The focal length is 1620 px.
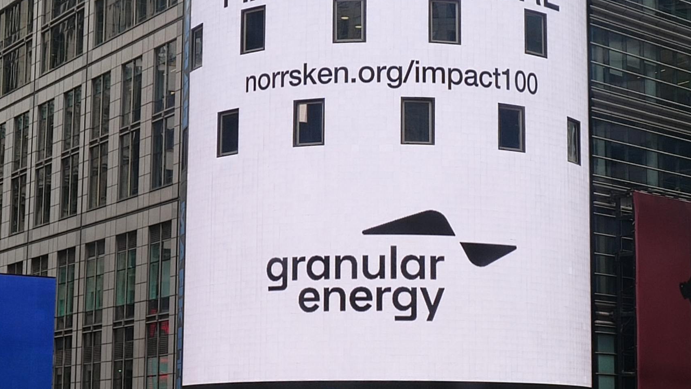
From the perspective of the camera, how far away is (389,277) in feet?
202

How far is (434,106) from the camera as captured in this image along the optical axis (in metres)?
62.7

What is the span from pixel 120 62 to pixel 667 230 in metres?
27.7

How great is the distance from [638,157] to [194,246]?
20.6m

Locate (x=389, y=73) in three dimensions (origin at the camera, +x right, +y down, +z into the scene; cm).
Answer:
(169, -470, 6275)

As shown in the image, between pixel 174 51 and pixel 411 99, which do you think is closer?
pixel 411 99

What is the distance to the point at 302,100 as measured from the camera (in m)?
63.2

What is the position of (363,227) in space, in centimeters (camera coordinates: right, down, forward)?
(69, 125, 6186)

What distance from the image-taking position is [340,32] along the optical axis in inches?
2491

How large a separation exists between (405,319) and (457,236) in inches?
148

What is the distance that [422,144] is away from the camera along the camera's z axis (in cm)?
6243

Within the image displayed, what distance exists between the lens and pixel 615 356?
6976 centimetres

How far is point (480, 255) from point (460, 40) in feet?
27.7

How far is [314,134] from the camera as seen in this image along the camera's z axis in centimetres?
6294

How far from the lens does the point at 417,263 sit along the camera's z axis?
61.9 m

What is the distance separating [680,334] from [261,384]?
19734 mm

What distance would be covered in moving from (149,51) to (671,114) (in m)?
24.6

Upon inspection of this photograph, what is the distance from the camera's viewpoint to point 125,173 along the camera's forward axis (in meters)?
78.1

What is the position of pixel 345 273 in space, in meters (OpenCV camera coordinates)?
(-0.01, 2.98, 61.86)

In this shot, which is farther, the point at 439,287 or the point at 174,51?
the point at 174,51

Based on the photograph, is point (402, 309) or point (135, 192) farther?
point (135, 192)
